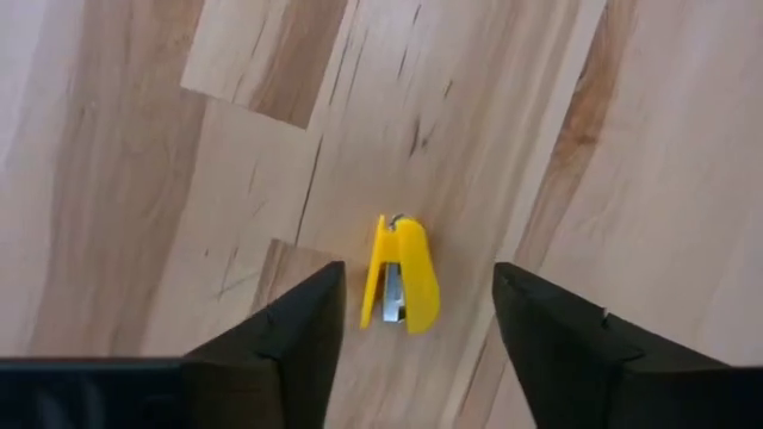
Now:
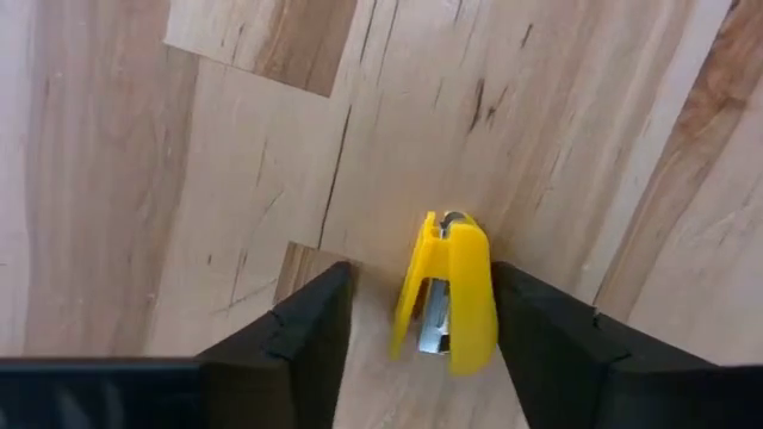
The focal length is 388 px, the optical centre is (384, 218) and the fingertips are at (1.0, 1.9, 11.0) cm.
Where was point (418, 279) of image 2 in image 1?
[377, 264]
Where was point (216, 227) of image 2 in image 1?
[214, 227]
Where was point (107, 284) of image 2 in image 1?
[119, 275]
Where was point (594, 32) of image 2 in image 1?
[494, 89]
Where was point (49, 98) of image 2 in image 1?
[83, 121]
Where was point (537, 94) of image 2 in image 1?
[456, 131]
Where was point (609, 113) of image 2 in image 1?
[507, 145]
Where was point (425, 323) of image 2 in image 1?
[386, 298]
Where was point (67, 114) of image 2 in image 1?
[99, 135]
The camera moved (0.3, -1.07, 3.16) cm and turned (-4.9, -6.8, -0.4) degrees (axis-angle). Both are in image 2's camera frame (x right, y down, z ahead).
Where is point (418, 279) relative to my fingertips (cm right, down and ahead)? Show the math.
Same point in image 1: (377, 264)
Lens distortion: small
With the camera's turn undone = (377, 264) rotated by (4.9, 6.8, 0.4) degrees = (423, 231)
Parallax in y = 231 - 279 = -48 px
Pixels from centre = 231 - 218 = 13 px
Depth = (focal length * move down - pixels from centre * move ahead) / parallax = (388 * (-1.07) - 13 * 3.16) / (-48) = (-415.16 - 41.08) / (-48) = -456.24 / (-48) = 9.5 cm
Right of the camera = (x - centre x) * depth / focal length = (418 - 384) * 9.5 / 388 = 0.8 cm
Down from the camera = (y - centre y) * depth / focal length = (279 - 218) * 9.5 / 388 = 1.5 cm
Offset = (right, down, depth) - fingertips = (0.8, 1.5, 9.5) - (1.0, 1.9, 11.0) = (-0.2, -0.4, -1.5) cm
Is that point where the fingertips would close? yes
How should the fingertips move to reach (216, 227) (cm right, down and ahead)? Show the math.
Same point in image 1: (214, 227)
Lens distortion: small
With the camera's turn undone = (214, 227) rotated by (4.9, 6.8, 0.4) degrees = (266, 193)
Parallax in x = 266 - 216 = 50 px
Pixels from centre = 266 - 384 = -118 px
Depth = (focal length * move right - pixels from centre * move ahead) / parallax = (388 * 0.3 - (-118) * 3.16) / 50 = (116.4 - (-372.88)) / 50 = 489.28 / 50 = 9.8 cm
Right of the camera = (x - centre x) * depth / focal length = (216 - 384) * 9.8 / 388 = -4.2 cm
Down from the camera = (y - centre y) * depth / focal length = (227 - 218) * 9.8 / 388 = 0.2 cm
Offset = (right, down, depth) - fingertips = (-4.2, 0.2, 9.8) - (1.0, 1.9, 11.0) = (-5.2, -1.7, -1.2) cm
Is that point where the fingertips would close? no
